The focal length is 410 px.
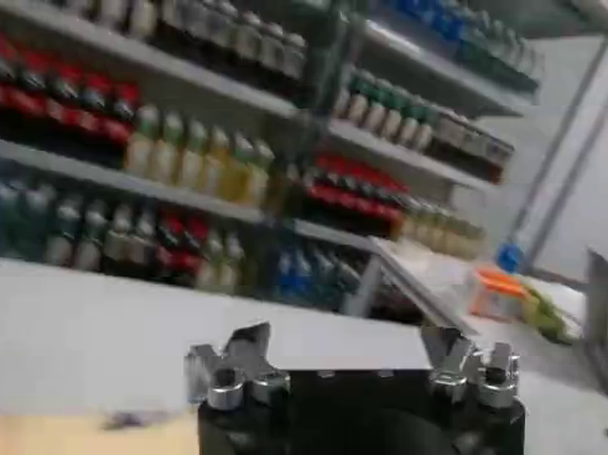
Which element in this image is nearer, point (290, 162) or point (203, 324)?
point (203, 324)

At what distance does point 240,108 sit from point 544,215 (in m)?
2.23

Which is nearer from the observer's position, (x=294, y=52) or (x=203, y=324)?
(x=203, y=324)

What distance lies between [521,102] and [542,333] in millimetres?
1091

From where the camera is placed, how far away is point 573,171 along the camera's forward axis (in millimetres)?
2659

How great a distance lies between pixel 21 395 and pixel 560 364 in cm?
94.9

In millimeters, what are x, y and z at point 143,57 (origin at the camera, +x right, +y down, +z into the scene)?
(-440, -466, 1143)

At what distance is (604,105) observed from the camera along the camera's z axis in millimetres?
2553

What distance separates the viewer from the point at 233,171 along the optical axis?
1329 millimetres

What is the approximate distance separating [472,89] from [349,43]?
653 millimetres

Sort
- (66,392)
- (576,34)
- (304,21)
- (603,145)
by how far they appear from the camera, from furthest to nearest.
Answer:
(603,145) > (576,34) > (304,21) > (66,392)

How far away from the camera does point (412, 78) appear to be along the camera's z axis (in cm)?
168.8

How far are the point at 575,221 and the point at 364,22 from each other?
242.3 centimetres

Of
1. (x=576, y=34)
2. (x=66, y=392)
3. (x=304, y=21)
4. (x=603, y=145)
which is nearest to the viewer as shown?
(x=66, y=392)

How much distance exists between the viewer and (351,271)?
1565 millimetres

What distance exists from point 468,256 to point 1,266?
1633 mm

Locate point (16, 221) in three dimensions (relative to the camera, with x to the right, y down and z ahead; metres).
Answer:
(-0.797, -0.015, 1.166)

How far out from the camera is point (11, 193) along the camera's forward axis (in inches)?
45.46

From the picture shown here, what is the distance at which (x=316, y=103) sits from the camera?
48.15 inches

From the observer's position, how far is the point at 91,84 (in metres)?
1.15

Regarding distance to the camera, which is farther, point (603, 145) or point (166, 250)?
point (603, 145)

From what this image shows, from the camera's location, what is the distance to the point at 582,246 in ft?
9.33

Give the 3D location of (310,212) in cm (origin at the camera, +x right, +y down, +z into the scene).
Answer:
(2.4, -5.5, 146.2)
